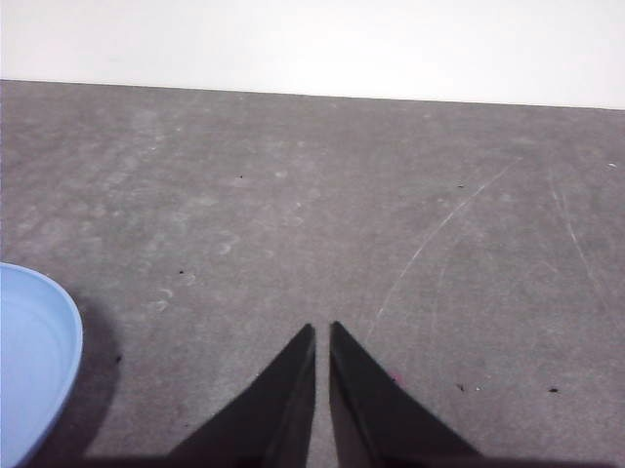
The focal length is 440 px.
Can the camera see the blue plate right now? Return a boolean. true
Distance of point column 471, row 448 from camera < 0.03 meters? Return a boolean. false
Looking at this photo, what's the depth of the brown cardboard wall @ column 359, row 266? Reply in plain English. I'd need a view that shows the brown cardboard wall, and this one doesn't.
